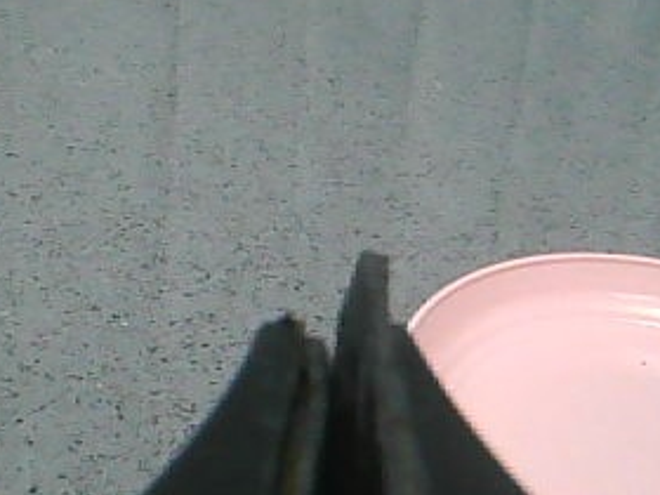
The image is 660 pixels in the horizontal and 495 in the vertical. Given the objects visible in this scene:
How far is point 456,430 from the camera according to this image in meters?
0.098

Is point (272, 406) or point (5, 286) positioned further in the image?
point (5, 286)

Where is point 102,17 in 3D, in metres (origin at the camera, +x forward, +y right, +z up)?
(0.722, -0.144, 0.145)

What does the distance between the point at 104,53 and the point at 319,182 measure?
0.615ft

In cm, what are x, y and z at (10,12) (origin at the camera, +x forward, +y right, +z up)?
(71.1, -19.8, 14.5)

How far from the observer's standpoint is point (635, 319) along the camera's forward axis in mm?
463

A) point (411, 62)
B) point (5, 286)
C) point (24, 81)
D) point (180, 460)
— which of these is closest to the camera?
point (180, 460)

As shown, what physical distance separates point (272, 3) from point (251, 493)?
0.714 meters

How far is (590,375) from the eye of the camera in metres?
0.440

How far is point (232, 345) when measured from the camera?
44.1 centimetres

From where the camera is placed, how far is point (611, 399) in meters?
0.429

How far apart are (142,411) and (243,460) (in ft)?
1.054

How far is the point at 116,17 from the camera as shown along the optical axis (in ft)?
2.379

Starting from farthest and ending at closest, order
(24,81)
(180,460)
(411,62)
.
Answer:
(411,62) → (24,81) → (180,460)

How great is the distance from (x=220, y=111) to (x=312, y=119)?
0.050 meters

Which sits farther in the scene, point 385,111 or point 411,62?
point 411,62

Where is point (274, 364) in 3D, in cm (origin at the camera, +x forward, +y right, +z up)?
(11.2, -0.5, -1.1)

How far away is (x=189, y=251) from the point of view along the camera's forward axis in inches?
19.50

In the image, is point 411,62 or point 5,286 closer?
point 5,286

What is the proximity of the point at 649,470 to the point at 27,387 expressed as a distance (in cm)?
21.5

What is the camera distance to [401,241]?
519mm

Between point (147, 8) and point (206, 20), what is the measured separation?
0.040 metres

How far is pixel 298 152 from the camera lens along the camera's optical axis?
0.586m
